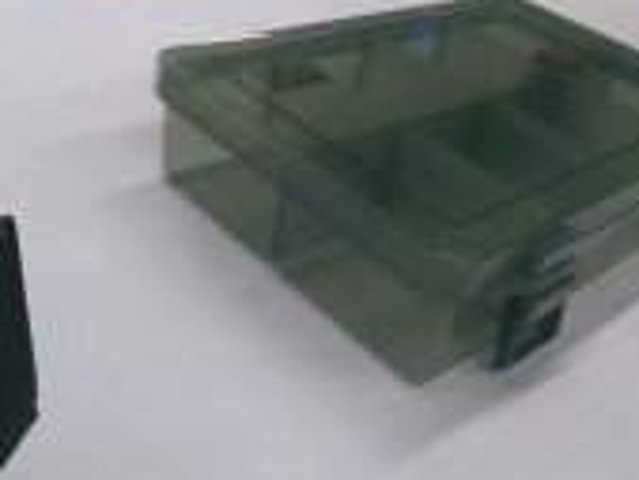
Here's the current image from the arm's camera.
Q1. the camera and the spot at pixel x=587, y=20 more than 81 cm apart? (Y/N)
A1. N.

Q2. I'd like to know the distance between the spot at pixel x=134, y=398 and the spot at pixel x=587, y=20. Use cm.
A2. A straight line from the spot at pixel x=134, y=398 to the spot at pixel x=587, y=20 would be 42.7 cm long.

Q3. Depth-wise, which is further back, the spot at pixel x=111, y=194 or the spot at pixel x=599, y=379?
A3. Comparing how far the spot at pixel x=111, y=194 and the spot at pixel x=599, y=379 are from the camera, the farther is the spot at pixel x=111, y=194.

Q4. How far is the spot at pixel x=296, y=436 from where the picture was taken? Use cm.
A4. The distance from the camera to the spot at pixel x=296, y=436 is 20.4 cm.

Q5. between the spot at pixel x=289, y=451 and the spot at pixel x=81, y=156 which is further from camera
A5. Between the spot at pixel x=81, y=156 and the spot at pixel x=289, y=451, the one that lies farther from the camera is the spot at pixel x=81, y=156.

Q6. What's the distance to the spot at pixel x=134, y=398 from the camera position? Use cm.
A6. Measured from the camera, the spot at pixel x=134, y=398 is 20.6 cm away.

